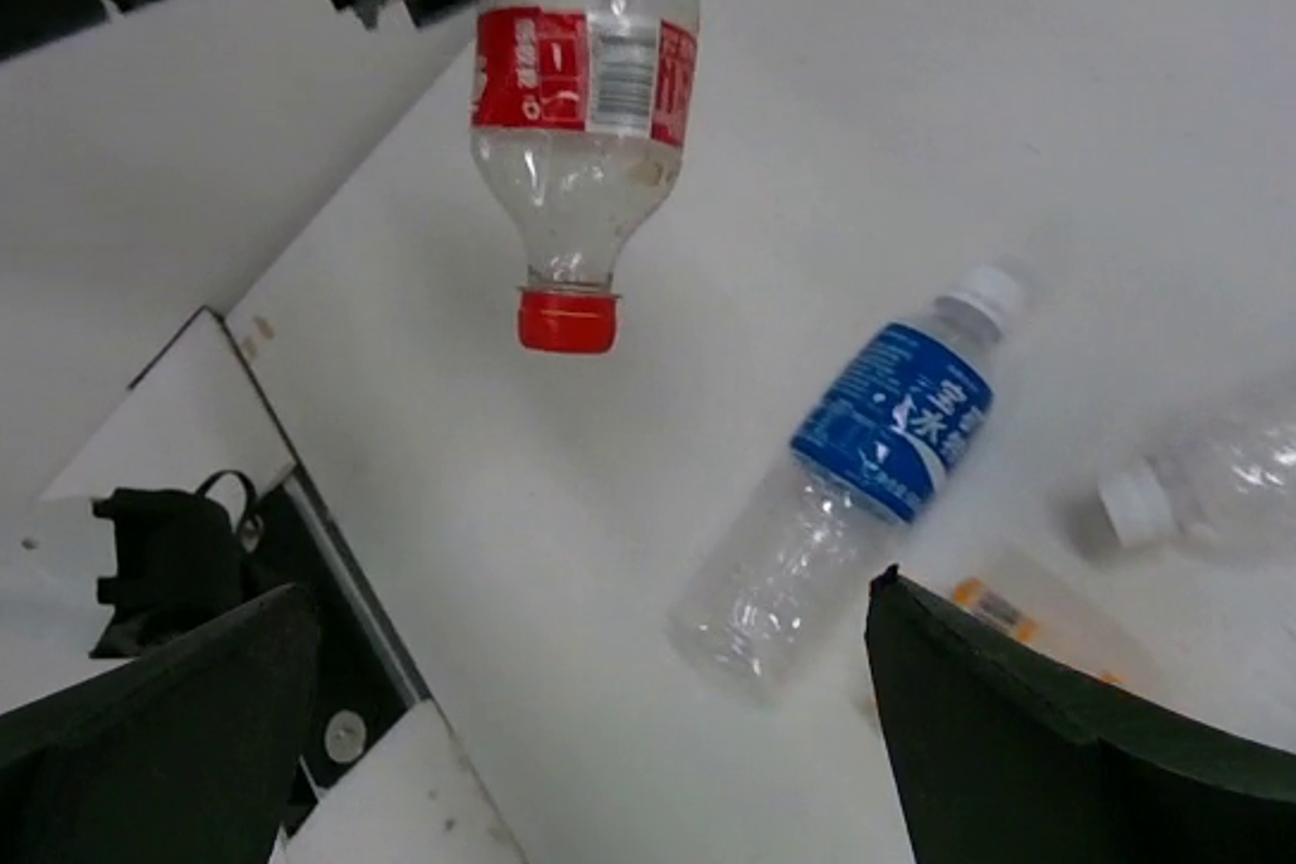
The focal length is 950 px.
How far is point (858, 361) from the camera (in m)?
0.413
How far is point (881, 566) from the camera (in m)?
0.430
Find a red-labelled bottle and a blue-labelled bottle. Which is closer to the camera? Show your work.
Red-labelled bottle: at (585, 32), depth ~ 24.9 cm
Blue-labelled bottle: at (867, 461), depth ~ 38.7 cm
Comparison: 24.9 < 38.7
Answer: red-labelled bottle
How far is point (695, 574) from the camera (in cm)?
47.3
